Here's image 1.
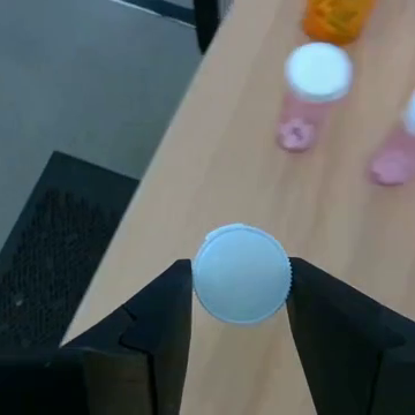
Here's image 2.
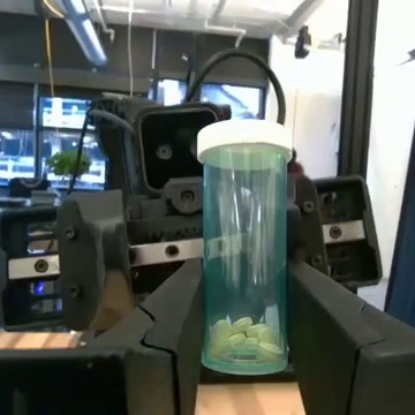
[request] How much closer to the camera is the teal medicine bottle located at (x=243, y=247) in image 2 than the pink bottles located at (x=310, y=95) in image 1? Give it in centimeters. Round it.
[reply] 6 cm.
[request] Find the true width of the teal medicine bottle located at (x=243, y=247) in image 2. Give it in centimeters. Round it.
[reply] 2 cm.
